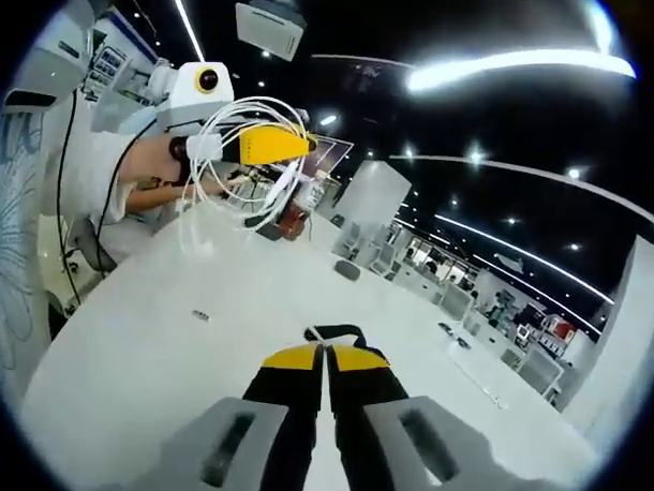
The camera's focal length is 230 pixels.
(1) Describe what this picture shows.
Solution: A wide-angle view of a white table in a large office-like room with a dark ceiling, with a gripper with yellow tips in front and another yellow-tipped device near a coiled white cable and a person's arm.
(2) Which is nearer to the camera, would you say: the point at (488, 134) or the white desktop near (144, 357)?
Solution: white desktop near (144, 357)
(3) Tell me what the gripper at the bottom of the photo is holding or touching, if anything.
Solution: Its yellow-tipped fingers are closed at a small black strap-like item on the table, though it's hard to tell if they grip it.
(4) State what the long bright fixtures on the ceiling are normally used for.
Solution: They are normally used to light up the room.
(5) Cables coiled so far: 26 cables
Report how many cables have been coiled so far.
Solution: 26 cables
